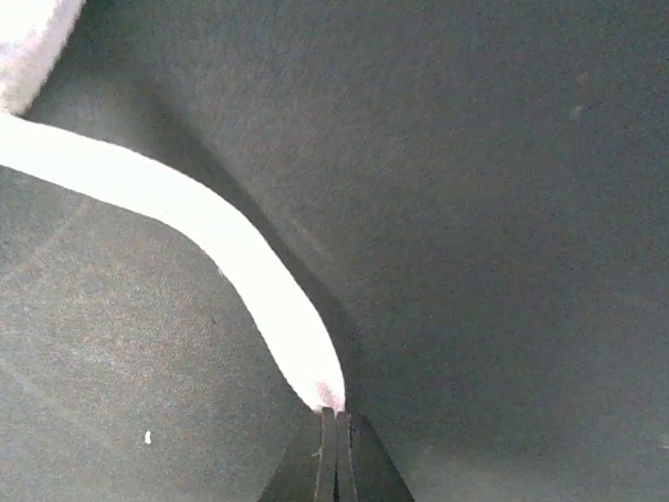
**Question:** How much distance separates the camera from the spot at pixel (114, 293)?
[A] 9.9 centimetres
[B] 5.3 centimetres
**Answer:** A

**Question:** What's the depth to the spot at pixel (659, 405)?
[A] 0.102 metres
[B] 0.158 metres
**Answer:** A

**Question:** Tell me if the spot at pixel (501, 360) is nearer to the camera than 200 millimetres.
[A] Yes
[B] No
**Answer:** A

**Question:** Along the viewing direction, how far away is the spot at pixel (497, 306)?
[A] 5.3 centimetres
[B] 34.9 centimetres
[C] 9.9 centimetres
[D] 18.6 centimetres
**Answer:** C

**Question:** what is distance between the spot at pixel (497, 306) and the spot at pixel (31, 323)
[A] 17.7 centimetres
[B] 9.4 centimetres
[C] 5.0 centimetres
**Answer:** B

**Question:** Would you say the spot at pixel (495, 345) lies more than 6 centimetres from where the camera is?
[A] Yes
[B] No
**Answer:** A

